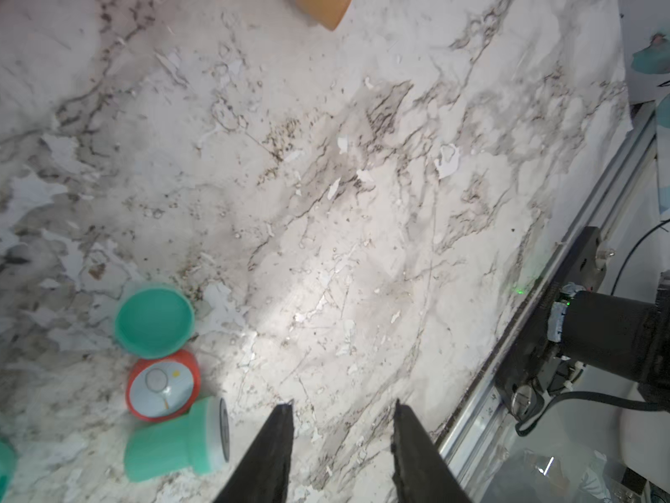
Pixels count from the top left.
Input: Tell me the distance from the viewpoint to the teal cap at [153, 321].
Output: 0.110 m
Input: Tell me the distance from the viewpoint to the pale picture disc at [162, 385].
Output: 0.115 m
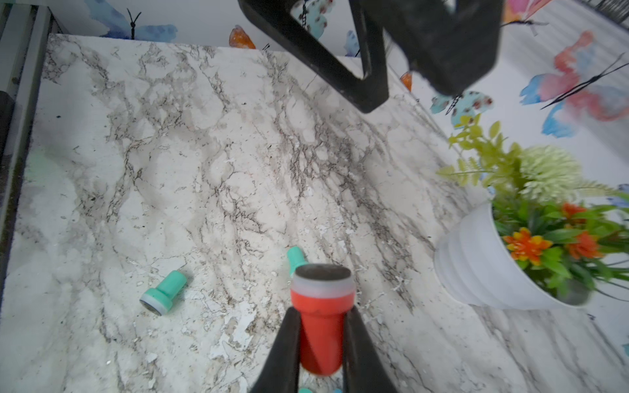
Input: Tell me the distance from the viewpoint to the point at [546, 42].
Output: 0.387 m
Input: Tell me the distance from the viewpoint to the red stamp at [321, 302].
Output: 0.082 m
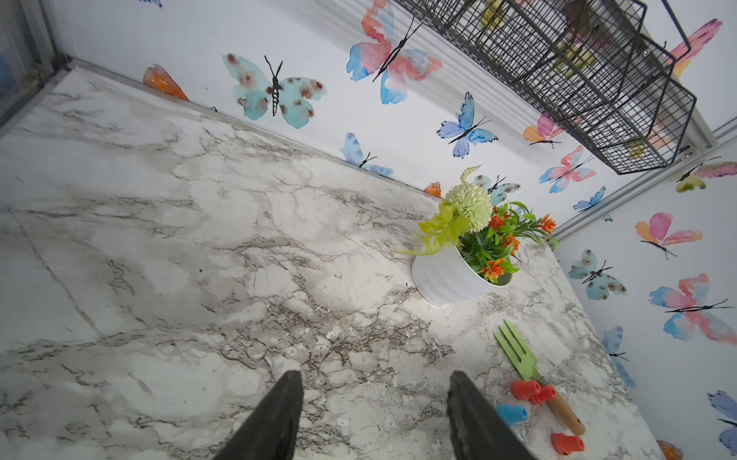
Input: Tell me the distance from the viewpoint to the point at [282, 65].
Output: 0.391 m
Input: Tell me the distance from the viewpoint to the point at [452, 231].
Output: 0.306 m
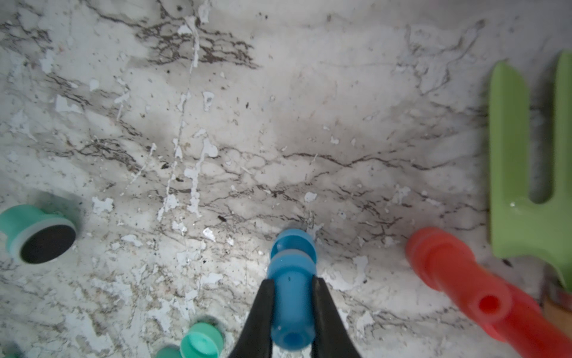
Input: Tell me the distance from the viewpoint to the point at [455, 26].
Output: 0.094 m
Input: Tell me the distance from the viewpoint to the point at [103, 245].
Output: 0.132 m
